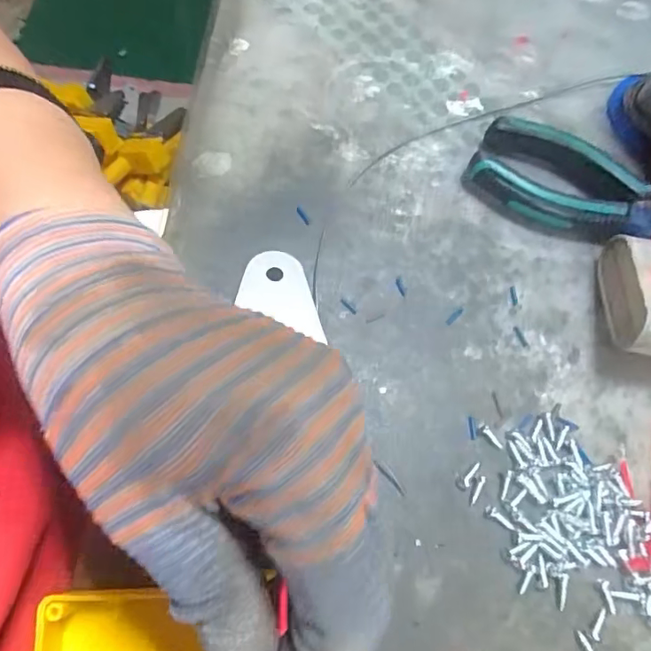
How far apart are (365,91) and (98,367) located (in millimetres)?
262

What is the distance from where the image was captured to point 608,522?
24.1 centimetres

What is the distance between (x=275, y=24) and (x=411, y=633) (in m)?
0.341

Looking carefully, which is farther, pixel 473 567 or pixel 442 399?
pixel 442 399

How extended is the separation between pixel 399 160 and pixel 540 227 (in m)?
0.084

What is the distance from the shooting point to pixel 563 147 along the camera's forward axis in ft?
0.988

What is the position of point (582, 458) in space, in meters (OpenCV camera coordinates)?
(0.116, 0.062, 0.254)

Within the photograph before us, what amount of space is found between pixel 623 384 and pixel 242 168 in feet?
0.738

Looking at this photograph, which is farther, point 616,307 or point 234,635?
point 616,307

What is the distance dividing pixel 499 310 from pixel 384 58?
171 mm

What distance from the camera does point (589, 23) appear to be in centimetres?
36.3

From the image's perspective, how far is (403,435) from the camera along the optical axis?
248 mm

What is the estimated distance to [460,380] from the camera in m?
0.262

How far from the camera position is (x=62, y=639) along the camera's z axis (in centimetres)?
19.0

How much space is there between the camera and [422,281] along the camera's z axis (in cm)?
27.7

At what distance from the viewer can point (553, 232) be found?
0.971ft

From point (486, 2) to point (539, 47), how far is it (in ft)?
0.148

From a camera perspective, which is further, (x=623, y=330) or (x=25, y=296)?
(x=623, y=330)

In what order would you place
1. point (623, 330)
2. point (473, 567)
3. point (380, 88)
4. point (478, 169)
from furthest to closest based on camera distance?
point (380, 88) → point (478, 169) → point (623, 330) → point (473, 567)

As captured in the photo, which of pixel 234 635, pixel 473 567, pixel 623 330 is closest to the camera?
pixel 234 635

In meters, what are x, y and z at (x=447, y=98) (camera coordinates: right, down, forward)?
(0.070, -0.135, 0.324)

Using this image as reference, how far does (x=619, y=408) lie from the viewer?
0.269m

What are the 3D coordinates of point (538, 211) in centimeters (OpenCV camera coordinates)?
(11.1, -6.0, 29.5)
